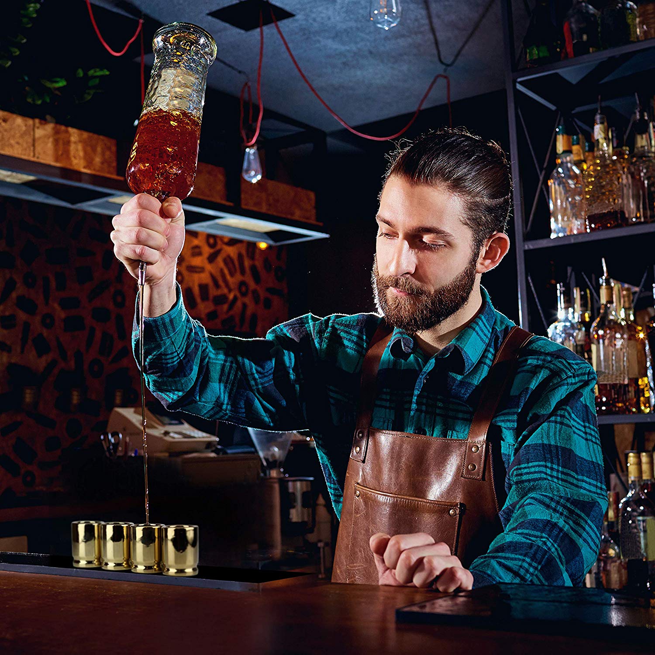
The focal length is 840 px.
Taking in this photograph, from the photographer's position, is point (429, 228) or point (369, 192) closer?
point (429, 228)

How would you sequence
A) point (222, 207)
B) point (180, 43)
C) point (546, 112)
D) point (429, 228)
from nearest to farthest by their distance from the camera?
point (180, 43) < point (429, 228) < point (546, 112) < point (222, 207)

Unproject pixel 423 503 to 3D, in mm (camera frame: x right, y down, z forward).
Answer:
(163, 298, 1418)

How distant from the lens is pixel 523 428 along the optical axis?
1.40 metres

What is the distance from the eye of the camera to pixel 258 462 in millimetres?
3922

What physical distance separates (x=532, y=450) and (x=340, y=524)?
0.41 meters

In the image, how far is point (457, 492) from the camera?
1.40 m

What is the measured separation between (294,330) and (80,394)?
3934 mm

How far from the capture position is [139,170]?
43.1 inches

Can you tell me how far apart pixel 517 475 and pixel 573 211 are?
4.20 ft

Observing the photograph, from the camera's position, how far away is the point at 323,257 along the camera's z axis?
21.9ft

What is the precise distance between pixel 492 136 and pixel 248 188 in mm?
1916

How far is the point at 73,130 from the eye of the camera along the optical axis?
3246 millimetres

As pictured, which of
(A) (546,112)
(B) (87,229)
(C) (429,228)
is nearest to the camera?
(C) (429,228)

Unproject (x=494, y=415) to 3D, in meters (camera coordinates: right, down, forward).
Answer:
(0.28, 0.15, 1.41)

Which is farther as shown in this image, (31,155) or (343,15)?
(343,15)

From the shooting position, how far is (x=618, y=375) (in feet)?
7.43

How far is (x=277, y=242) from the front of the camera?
468cm

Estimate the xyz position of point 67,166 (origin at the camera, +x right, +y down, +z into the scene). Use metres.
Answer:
(-0.99, -0.62, 3.20)

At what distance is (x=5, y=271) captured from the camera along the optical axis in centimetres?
496

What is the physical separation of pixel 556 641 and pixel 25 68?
390 centimetres

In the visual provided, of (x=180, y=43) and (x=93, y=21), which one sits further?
(x=93, y=21)

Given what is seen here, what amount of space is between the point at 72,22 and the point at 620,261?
9.80 feet
